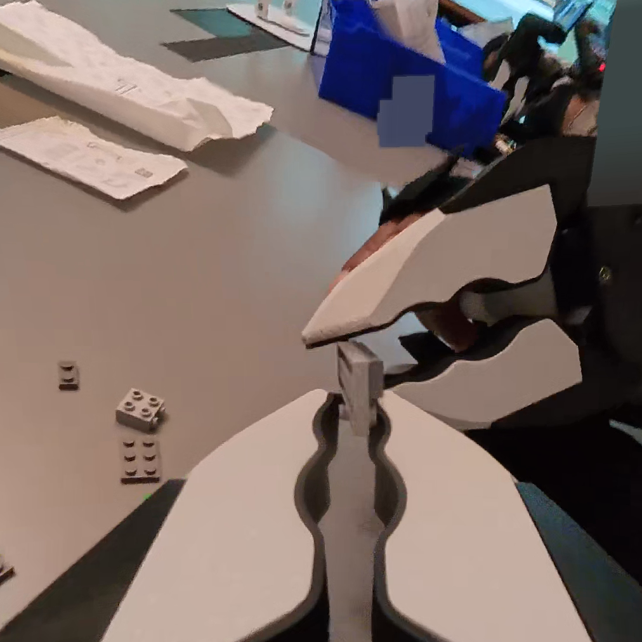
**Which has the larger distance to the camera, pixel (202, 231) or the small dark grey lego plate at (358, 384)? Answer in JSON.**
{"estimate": "pixel (202, 231)"}

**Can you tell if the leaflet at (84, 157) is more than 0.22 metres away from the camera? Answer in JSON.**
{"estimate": true}

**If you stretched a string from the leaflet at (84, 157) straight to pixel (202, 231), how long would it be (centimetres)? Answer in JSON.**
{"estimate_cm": 10.0}

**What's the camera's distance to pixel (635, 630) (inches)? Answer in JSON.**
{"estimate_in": 2.3}

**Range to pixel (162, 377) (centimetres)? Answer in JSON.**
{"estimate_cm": 27.7}

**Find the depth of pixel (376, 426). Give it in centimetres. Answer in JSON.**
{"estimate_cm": 11.9}

